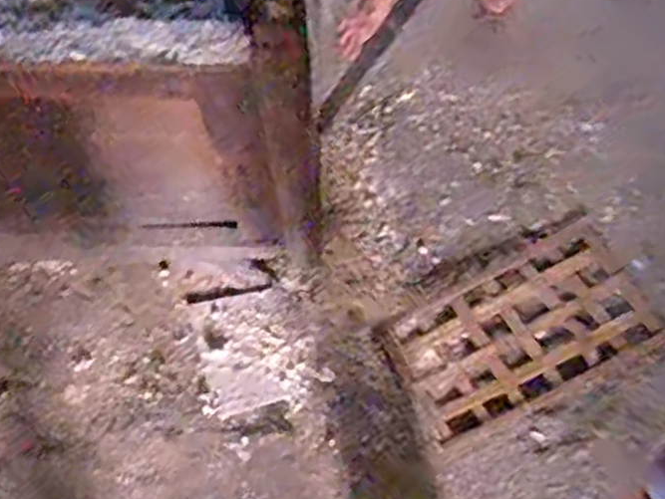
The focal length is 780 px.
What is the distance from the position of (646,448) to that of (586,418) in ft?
0.376

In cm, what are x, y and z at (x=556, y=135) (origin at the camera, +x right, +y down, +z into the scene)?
(47.0, -23.2, 174.8)

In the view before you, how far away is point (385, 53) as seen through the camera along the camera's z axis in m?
1.756

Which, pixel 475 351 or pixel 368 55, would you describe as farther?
pixel 368 55

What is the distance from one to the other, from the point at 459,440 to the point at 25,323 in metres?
0.871

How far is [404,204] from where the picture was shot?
1.668m

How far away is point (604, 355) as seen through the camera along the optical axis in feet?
5.066

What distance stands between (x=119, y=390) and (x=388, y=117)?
0.805 m

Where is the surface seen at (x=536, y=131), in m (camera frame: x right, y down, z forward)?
(0.431, -0.242, 1.758)

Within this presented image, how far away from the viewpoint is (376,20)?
1.741 meters

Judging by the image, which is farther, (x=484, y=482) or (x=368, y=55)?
(x=368, y=55)

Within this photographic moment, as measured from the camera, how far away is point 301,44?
0.906 metres

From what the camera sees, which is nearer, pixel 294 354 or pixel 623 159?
pixel 294 354

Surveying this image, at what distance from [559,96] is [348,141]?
1.600 ft

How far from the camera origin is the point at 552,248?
160.6cm

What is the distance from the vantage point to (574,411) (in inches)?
58.64

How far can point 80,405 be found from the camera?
1.451 meters

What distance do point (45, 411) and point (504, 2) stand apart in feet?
4.137

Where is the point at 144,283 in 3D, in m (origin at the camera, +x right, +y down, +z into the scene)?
(-0.370, 0.068, 1.512)

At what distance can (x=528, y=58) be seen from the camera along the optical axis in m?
1.786

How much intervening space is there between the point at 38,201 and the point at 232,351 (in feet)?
1.535
